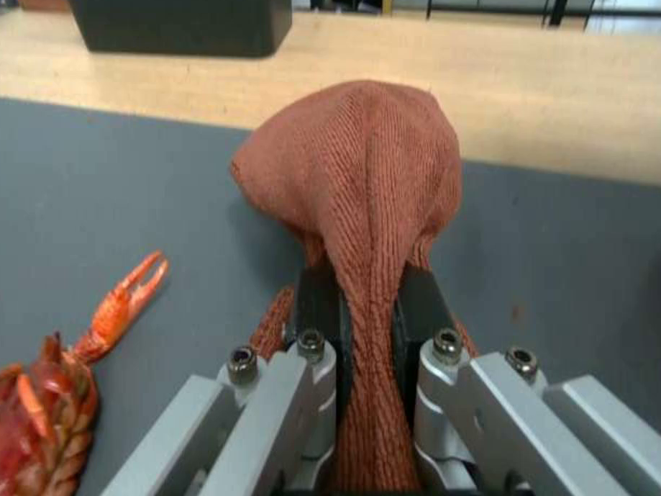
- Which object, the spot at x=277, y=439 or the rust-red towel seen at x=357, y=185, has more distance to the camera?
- The rust-red towel seen at x=357, y=185 is farther.
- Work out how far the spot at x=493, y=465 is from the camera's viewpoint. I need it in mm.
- The spot at x=493, y=465 sits about 72 millimetres away.
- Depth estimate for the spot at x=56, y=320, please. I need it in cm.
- Approximately 17.9 centimetres.
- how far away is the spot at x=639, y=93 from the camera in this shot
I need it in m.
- The spot at x=639, y=93 sits about 0.315 metres away.
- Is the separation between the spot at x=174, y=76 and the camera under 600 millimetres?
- yes
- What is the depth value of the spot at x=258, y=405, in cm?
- Depth: 7.2 centimetres.
